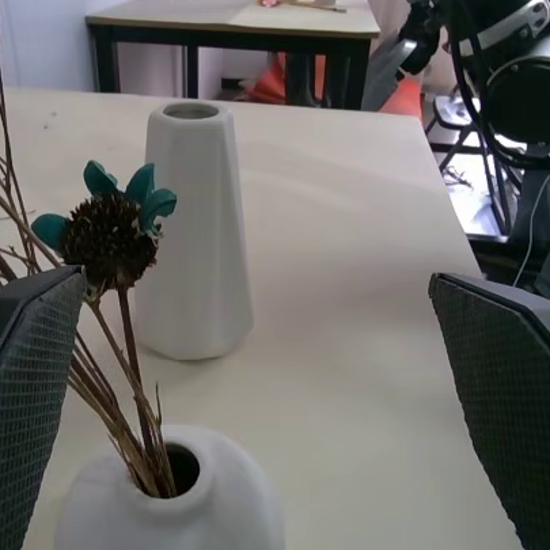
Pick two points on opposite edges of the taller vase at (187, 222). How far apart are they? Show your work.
Actual size ~ 15.2 cm
Endpoints: (178, 103), (198, 359)
Size in pixels = sqrt((198 - 178)**2 + (359 - 103)**2) = 257 px
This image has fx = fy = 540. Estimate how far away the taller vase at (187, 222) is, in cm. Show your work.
Depth = focal length * actual size / size in pixels = 540 * 15.2 / 257 = 31.9 cm
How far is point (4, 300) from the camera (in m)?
0.079
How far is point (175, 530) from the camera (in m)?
0.155
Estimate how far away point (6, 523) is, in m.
0.069
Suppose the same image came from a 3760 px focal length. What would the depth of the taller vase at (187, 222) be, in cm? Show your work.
Depth = focal length * actual size / size in pixels = 3760 * 15.2 / 257 = 222.4 cm
